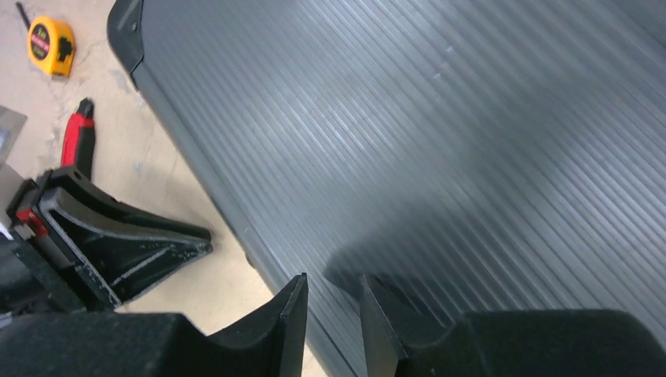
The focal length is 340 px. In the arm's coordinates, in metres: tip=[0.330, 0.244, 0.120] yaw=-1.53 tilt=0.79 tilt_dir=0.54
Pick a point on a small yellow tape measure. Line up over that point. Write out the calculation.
Small yellow tape measure: pixel (52, 47)
Where the gripper would land: (345, 269)
Gap right in the picture ≈ -0.385 m
Gap up in the picture ≈ 0.183 m
Picture right, in the arm's axes = (cos(yaw), sin(yaw)) = (cos(-1.53), sin(-1.53)) = (0.041, -0.999)
Picture up, in the arm's axes = (-sin(yaw), cos(yaw)) = (0.999, 0.041)
Move = gap right × picture right + gap up × picture up = -0.385 × (0.041, -0.999) + 0.183 × (0.999, 0.041) = (0.167, 0.392) m
Target = tip + move = (0.330, 0.244) + (0.167, 0.392) = (0.497, 0.636) m
Length of the move = √(0.167² + 0.392²) = 0.426 m
Lined up already (within 0.02 m)? 0.426 ≥ 0.02, so no
